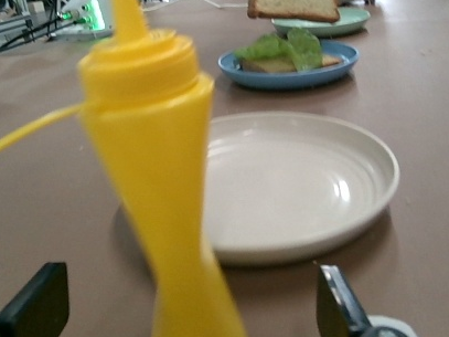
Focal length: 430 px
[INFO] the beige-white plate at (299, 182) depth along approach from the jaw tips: 162 mm
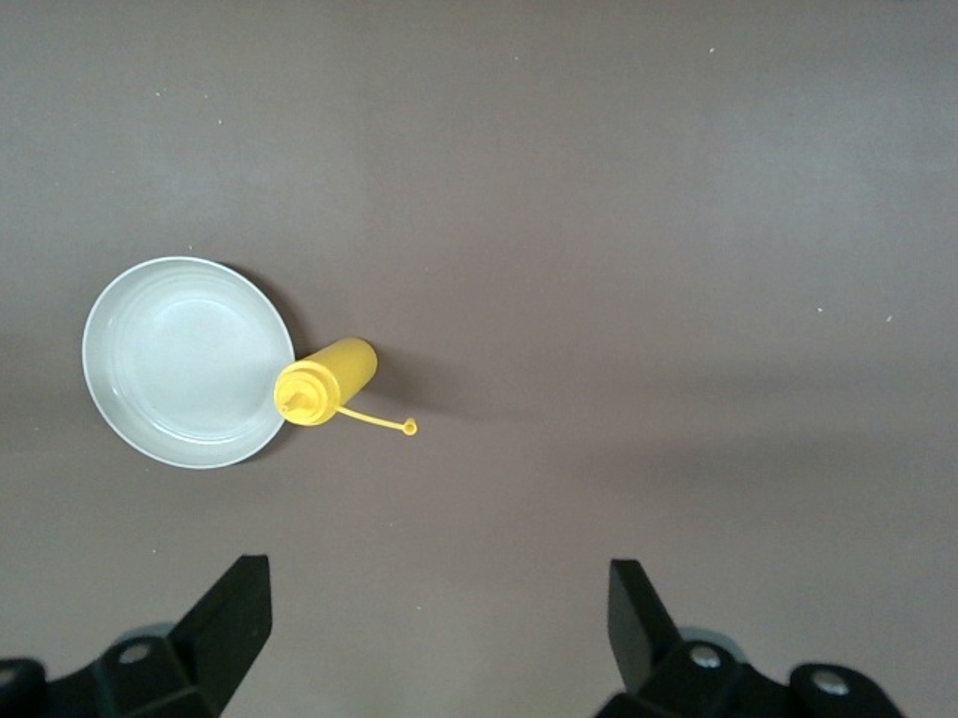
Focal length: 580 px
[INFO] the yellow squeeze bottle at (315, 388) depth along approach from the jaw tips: 239 mm
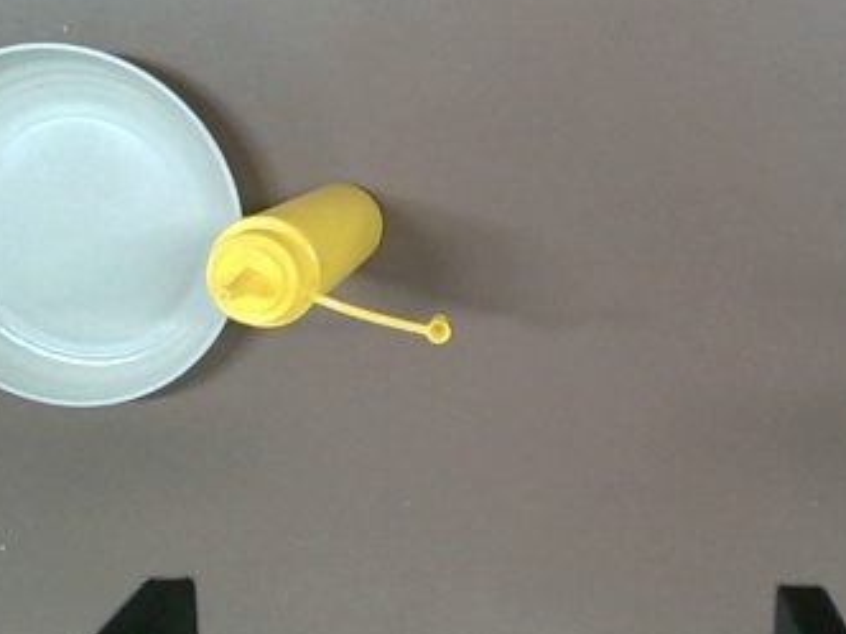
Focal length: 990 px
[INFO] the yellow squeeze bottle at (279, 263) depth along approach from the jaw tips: 238 mm
